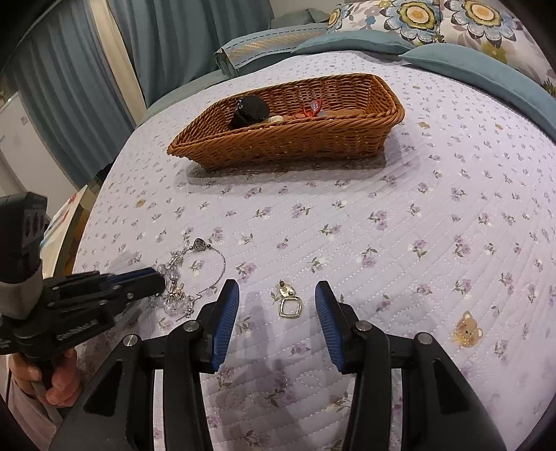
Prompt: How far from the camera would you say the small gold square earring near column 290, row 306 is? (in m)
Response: The depth is 0.133 metres.

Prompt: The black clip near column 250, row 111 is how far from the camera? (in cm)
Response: About 24.3 centimetres from the camera.

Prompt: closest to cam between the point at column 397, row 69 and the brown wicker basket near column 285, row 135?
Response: It looks like the brown wicker basket near column 285, row 135 is nearer.

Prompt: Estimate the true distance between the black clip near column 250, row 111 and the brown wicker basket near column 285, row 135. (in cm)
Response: About 8.9 centimetres, straight-line.

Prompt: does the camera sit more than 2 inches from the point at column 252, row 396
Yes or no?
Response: Yes.

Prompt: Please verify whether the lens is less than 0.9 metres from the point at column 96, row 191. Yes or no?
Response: No.

